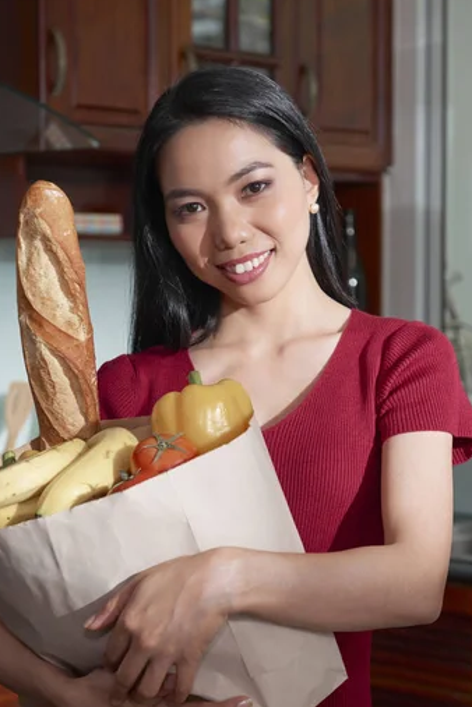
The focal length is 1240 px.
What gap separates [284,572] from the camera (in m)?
1.03

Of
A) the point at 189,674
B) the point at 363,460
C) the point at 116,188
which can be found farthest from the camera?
the point at 116,188

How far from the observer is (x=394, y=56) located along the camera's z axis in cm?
329

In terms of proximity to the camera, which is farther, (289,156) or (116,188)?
(116,188)

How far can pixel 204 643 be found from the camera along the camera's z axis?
3.31 feet

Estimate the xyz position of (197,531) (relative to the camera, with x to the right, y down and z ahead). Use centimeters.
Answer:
(-3, 15, 101)

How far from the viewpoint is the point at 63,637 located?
1.06m

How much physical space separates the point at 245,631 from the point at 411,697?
1.50 meters

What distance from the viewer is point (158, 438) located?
39.8 inches

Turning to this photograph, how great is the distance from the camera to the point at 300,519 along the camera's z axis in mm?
1251

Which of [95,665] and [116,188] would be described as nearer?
[95,665]

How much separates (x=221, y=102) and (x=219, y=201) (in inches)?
4.4

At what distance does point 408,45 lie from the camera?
327 centimetres

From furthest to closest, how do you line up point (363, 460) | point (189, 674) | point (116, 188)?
point (116, 188), point (363, 460), point (189, 674)

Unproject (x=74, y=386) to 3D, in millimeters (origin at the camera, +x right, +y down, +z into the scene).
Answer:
(-149, 31, 1147)

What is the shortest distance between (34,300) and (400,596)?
1.42 feet

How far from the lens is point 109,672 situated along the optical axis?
109 centimetres

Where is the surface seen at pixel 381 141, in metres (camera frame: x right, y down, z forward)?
(0.38, -0.55, 3.21)

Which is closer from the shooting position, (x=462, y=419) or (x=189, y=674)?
(x=189, y=674)

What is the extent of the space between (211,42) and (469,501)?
1.28m

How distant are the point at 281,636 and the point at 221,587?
105 mm

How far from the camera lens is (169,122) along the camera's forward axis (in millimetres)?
1262

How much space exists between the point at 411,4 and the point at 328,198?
6.73 feet
